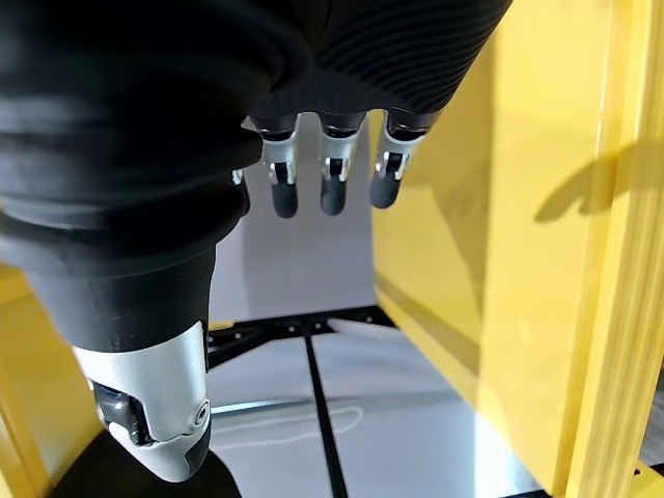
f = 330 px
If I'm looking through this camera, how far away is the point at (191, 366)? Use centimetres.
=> 8.0 centimetres
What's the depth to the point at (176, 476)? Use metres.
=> 0.096 metres
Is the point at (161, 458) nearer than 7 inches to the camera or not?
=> yes
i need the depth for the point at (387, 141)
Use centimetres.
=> 14.8 centimetres
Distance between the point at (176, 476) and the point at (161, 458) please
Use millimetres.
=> 12 millimetres
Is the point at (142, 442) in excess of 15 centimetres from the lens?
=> no
